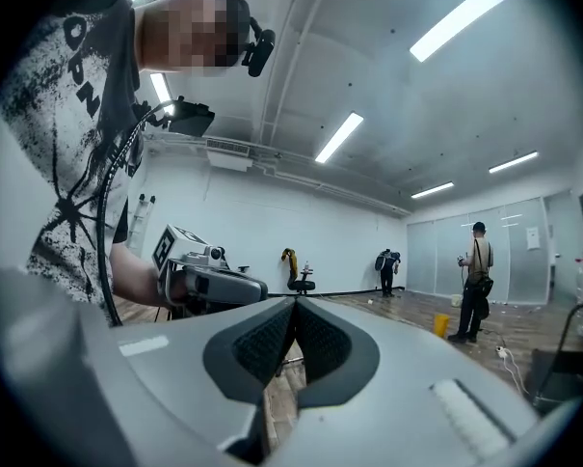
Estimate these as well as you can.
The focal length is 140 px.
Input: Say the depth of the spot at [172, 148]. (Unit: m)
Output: 2.81
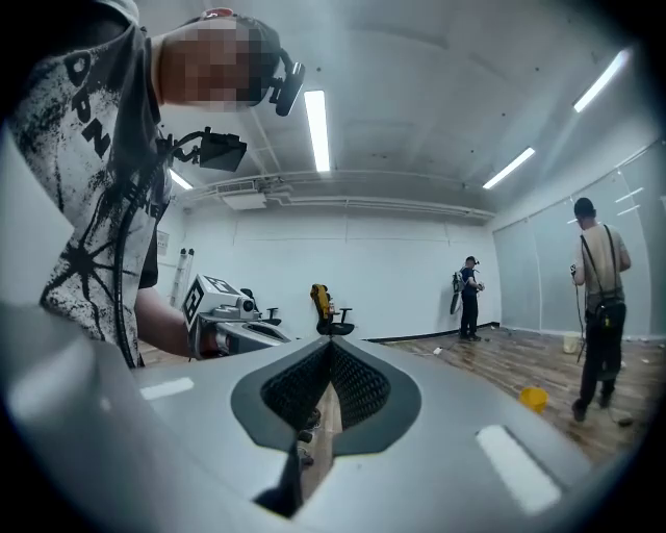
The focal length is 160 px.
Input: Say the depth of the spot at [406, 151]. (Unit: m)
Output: 2.67
